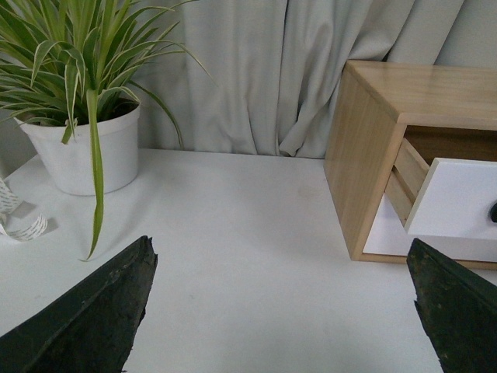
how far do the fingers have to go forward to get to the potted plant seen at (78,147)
33.4 centimetres
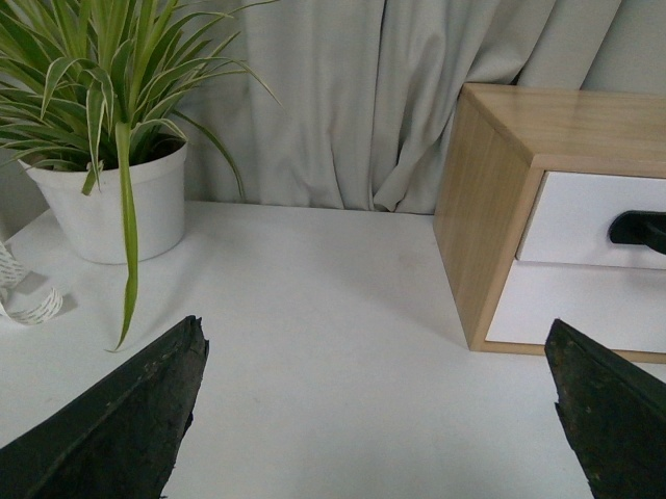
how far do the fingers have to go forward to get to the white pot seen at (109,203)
33.5 centimetres
